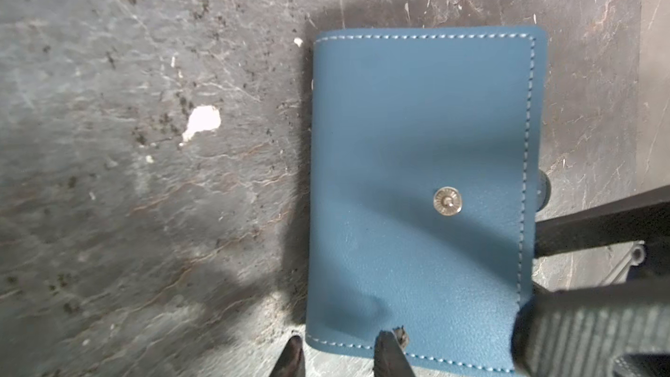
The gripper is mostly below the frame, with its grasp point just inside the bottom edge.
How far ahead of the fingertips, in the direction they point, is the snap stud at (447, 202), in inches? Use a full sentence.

In the gripper's forward direction, the gap from the tips to the snap stud at (447, 202) measures 1.0 in.

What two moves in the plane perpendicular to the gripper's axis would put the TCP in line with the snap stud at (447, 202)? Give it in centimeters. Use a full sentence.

In the end effector's frame, pointing the fingers straight at the snap stud at (447, 202) calls for a shift of 3.5 cm right and 3.6 cm up.

